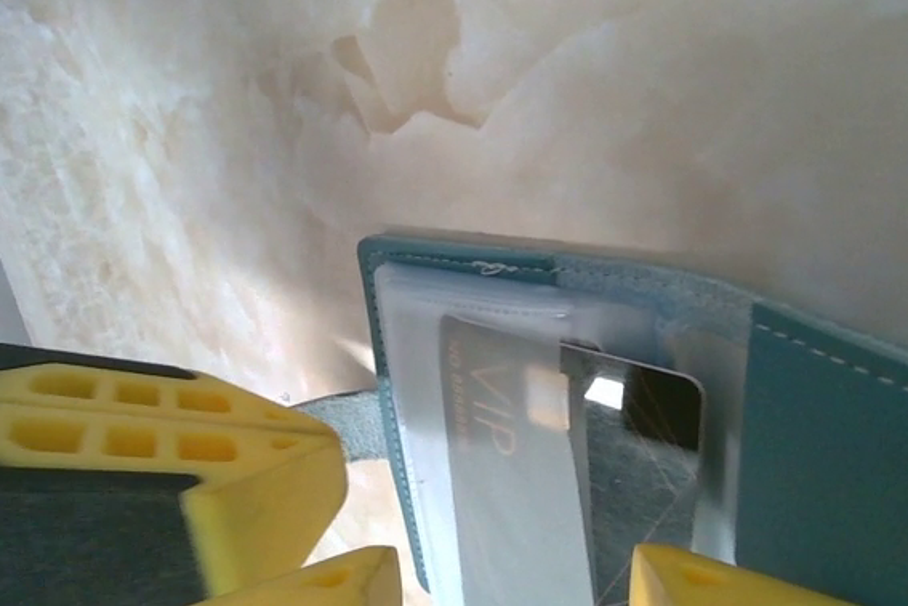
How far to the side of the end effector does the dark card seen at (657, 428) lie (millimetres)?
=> 22 mm right
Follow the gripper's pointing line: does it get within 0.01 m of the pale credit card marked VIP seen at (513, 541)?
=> no
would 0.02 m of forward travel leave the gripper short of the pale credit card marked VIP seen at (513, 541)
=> yes
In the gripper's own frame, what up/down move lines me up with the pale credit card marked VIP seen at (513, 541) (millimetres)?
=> 23 mm down
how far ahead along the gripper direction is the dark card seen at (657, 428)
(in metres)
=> 0.014 m
